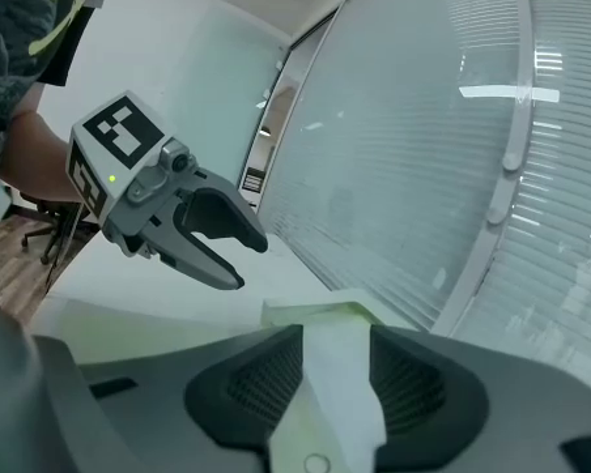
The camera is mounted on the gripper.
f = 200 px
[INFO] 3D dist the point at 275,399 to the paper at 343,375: 184 millimeters.
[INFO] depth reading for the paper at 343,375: 218 millimeters.
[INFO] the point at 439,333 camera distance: 241 millimeters.
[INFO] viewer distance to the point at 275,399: 80 millimeters.
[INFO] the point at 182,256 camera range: 155 millimeters.
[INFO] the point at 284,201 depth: 887 millimeters.
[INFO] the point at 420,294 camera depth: 302 millimeters.
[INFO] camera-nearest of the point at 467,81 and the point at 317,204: The point at 467,81.
